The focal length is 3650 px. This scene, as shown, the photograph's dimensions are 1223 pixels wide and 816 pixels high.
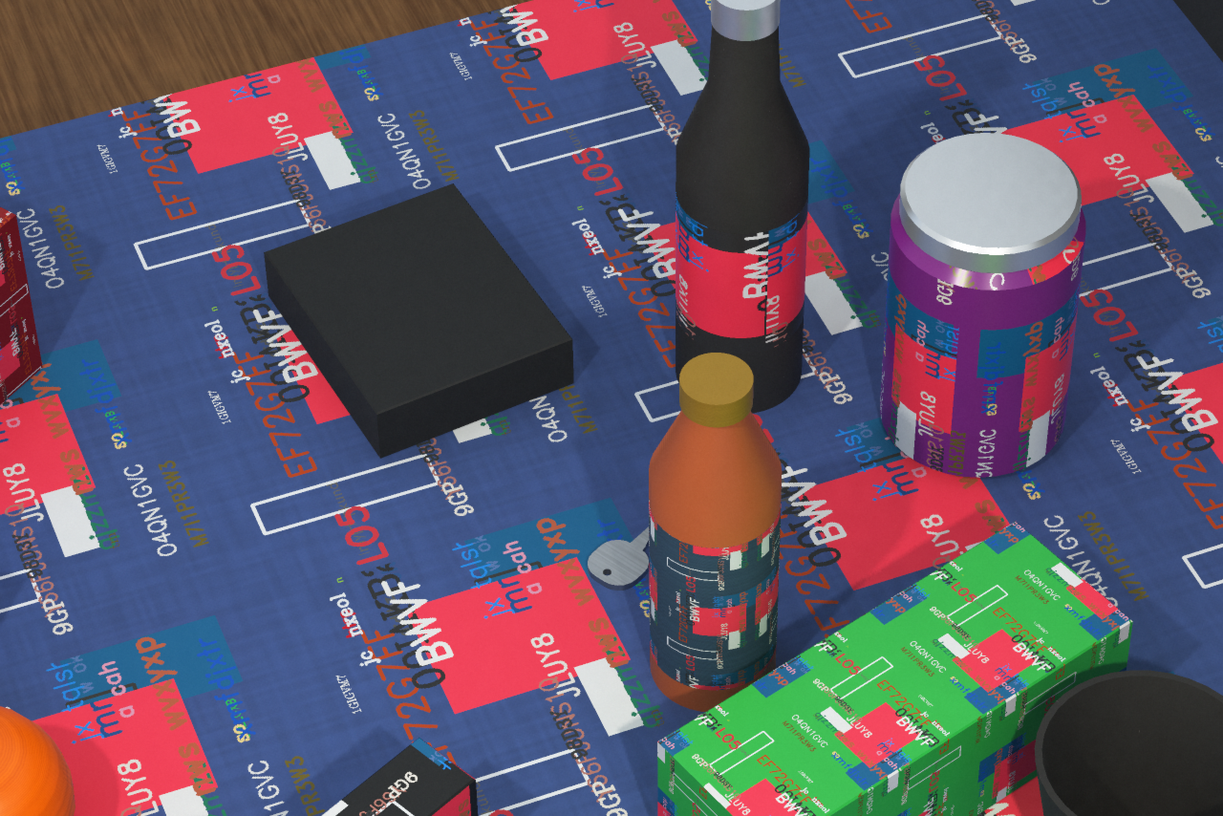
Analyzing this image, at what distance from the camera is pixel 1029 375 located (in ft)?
5.35

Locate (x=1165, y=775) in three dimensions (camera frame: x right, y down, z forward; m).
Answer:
(0.230, 0.153, 1.515)

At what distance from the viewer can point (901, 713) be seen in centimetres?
149.3

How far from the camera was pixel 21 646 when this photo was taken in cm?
161.3

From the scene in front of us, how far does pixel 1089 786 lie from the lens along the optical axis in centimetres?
151.7

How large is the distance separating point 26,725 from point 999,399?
0.46m

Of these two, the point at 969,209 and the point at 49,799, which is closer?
the point at 49,799

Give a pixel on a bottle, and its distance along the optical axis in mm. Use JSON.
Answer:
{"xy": [713, 540], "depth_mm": 1503}

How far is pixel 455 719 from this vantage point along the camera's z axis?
1581mm

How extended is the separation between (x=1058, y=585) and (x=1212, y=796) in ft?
0.36

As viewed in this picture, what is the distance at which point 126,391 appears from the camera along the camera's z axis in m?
1.72

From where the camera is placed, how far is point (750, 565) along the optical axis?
1.52 metres

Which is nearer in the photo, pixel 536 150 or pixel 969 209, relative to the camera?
pixel 969 209

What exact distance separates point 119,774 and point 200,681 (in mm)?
60

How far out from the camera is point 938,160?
1.62m

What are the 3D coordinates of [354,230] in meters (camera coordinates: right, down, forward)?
(-0.124, -0.085, 1.755)

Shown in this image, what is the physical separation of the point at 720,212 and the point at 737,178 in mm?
21

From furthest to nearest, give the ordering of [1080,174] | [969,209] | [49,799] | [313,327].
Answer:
[1080,174] → [313,327] → [969,209] → [49,799]
